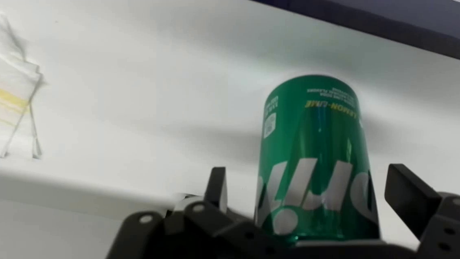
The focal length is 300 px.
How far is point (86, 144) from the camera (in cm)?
25.0
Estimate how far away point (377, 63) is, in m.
0.157
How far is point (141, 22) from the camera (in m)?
0.152
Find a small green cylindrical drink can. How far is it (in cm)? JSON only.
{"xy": [315, 192], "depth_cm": 12.8}
